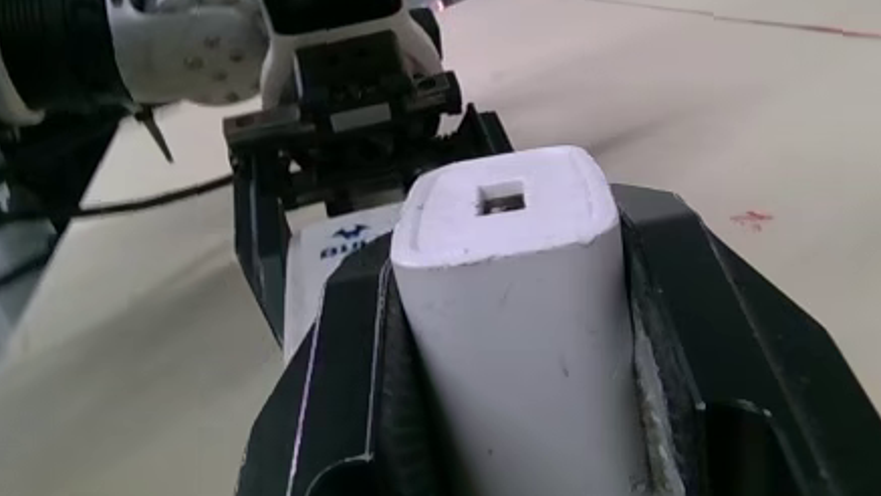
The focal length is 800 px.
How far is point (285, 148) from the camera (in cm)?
24.4
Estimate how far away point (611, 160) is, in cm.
30.2
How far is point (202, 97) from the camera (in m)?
0.325
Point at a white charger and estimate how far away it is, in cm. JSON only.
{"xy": [521, 325], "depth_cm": 7.3}
